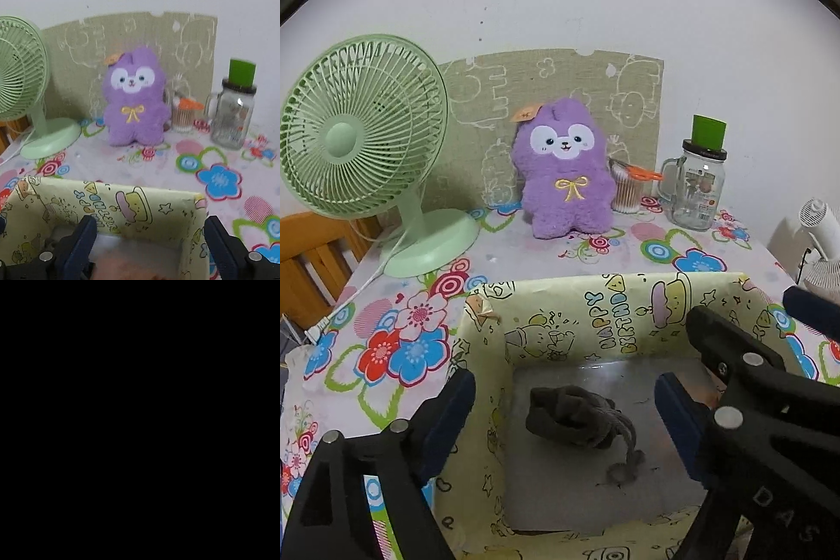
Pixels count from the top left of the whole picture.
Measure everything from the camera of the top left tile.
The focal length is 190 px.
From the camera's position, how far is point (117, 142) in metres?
0.39

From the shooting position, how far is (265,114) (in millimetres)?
455

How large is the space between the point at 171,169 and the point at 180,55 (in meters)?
0.28

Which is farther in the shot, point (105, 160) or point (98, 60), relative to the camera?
point (98, 60)

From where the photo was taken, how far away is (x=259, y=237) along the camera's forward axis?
194mm

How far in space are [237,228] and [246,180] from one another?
110mm

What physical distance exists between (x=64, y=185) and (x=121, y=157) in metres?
0.20

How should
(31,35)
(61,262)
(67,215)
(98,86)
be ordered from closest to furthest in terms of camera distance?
(61,262) < (67,215) < (31,35) < (98,86)

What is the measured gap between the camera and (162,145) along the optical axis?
0.39m

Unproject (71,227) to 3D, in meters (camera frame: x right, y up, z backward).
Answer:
(-0.091, -0.109, -0.210)

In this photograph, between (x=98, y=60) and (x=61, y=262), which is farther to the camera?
(x=98, y=60)

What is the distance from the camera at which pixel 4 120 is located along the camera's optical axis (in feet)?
1.04

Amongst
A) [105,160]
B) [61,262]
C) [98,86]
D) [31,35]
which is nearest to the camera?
[61,262]

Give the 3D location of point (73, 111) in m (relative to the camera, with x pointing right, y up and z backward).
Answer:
(-0.197, 0.089, -0.528)

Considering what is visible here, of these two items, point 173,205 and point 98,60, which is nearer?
point 173,205

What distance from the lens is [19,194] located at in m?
0.17

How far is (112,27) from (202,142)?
1.141 feet

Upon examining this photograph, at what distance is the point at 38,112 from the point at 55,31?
22.4 cm

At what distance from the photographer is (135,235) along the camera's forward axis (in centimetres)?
19.1

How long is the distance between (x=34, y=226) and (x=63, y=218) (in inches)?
1.58

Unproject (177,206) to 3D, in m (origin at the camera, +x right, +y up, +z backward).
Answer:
(0.035, -0.061, -0.161)

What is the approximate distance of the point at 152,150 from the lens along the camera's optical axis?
38.1 centimetres

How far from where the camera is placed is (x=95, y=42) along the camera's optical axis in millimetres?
417
